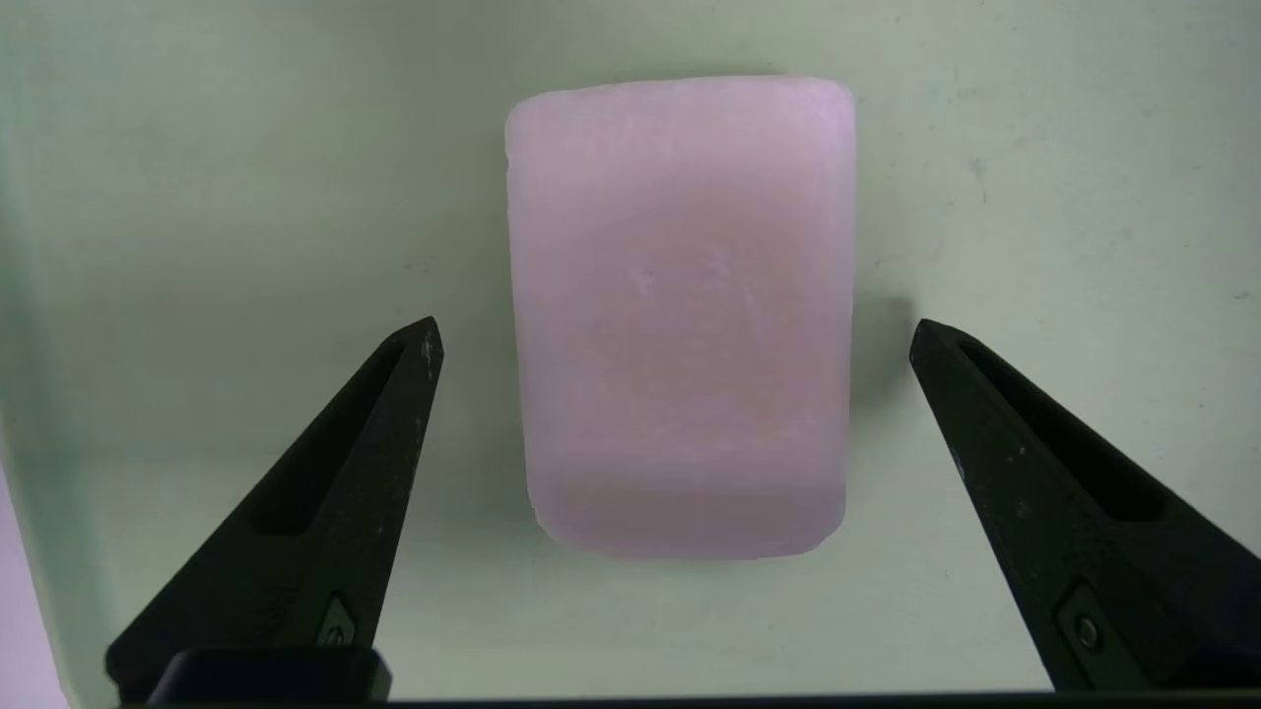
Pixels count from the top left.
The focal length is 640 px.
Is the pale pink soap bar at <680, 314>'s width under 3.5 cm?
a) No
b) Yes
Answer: a)
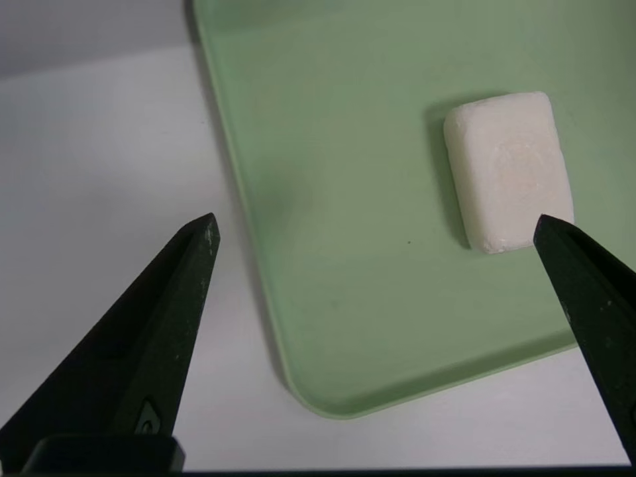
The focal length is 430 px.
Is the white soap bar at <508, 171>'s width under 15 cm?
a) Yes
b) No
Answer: a)
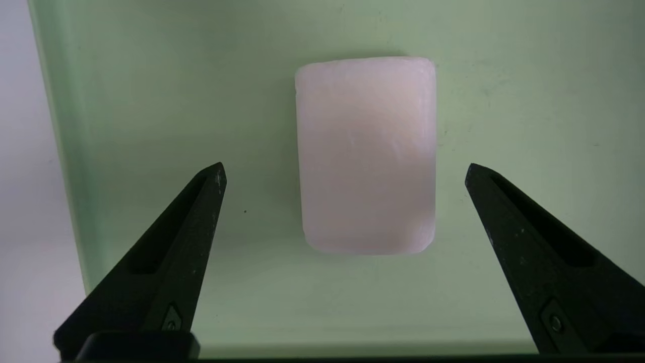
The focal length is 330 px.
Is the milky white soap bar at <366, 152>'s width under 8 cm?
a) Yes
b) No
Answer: a)
